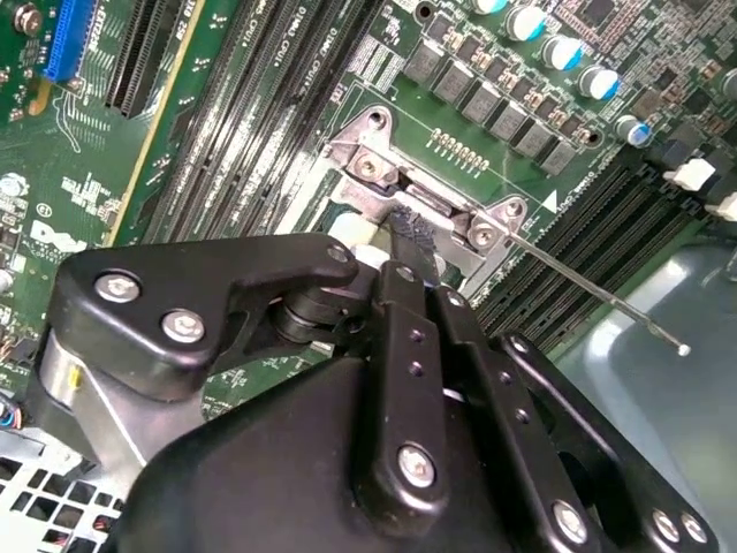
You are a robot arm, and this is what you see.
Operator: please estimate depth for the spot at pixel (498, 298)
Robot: 6.9 in or so.
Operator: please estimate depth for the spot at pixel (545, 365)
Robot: 4.5 in or so.
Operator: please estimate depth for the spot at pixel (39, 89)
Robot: 5.0 in or so.
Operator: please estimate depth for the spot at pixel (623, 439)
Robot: 3.9 in or so.
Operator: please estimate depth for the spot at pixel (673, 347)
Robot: 6.2 in or so.
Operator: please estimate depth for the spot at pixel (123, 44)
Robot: 4.8 in or so.
